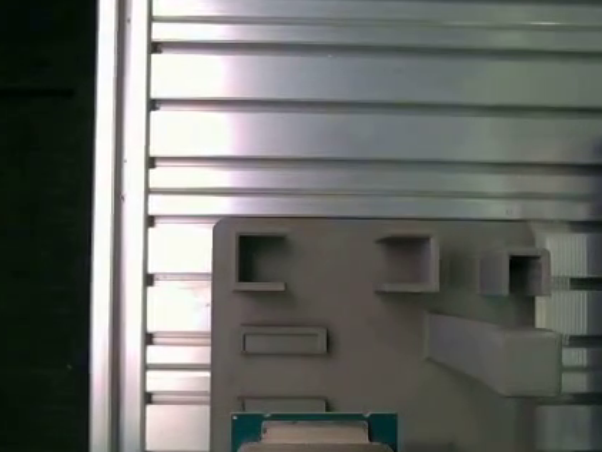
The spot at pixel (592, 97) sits 0.409 m from the camera.
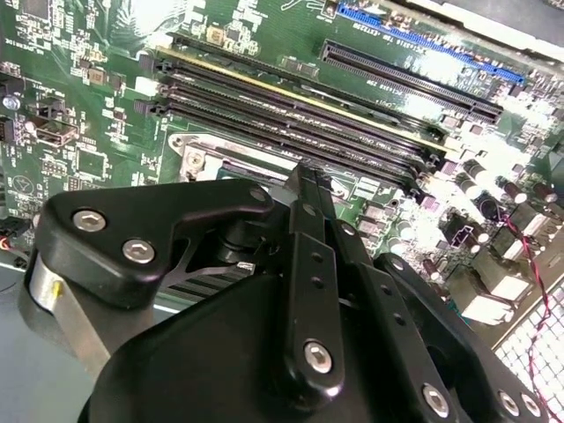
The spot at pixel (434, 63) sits 0.162 m from the camera.
